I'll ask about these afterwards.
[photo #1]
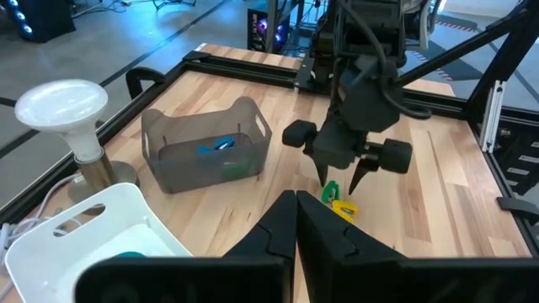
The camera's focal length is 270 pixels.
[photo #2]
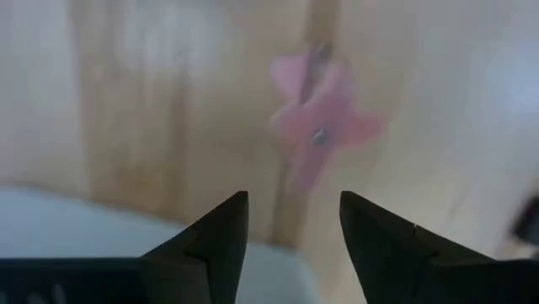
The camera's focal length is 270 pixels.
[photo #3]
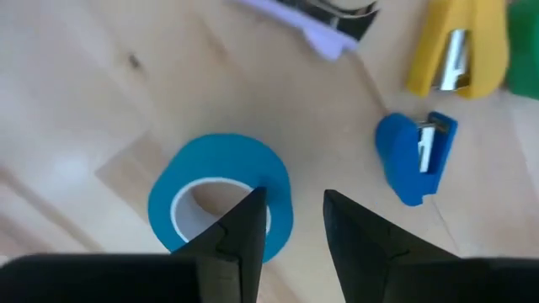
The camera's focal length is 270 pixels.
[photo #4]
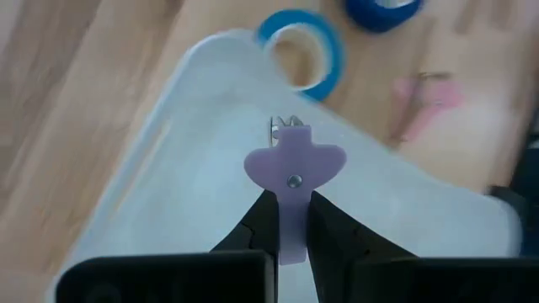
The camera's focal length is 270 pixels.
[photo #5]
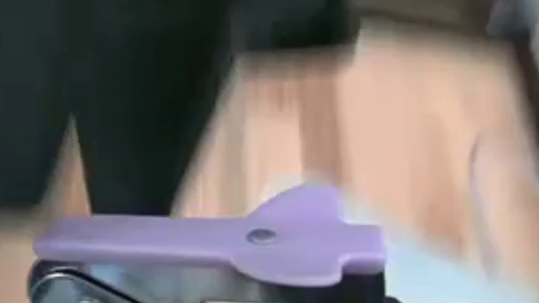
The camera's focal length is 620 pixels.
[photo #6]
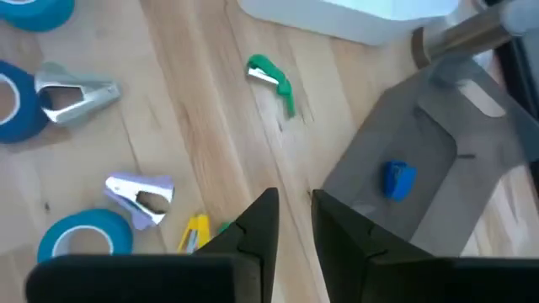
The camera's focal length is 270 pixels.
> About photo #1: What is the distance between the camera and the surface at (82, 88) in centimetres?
approximately 33.9 cm
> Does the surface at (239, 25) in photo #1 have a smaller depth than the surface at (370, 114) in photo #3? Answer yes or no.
no
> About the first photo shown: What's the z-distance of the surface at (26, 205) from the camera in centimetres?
approximately 39.0 cm
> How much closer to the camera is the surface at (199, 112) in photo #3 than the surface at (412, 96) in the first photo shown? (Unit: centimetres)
56.7 cm
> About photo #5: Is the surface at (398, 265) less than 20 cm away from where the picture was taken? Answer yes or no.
no
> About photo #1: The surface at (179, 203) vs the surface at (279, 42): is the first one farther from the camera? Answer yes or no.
no
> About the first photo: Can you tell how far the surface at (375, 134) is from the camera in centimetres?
approximately 59.0 cm
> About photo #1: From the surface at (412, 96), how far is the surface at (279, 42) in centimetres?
approximately 199.0 cm
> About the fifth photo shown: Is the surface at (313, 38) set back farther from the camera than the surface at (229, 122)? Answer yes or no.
no
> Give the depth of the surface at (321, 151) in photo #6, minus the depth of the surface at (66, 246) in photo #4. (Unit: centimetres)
12.2 cm
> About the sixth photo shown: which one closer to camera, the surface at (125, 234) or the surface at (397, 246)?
the surface at (397, 246)
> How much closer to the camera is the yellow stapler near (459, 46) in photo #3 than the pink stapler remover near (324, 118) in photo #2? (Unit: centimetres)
2.6 cm
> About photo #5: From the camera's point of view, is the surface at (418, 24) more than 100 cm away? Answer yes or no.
no
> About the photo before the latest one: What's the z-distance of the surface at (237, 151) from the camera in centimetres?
approximately 46.1 cm
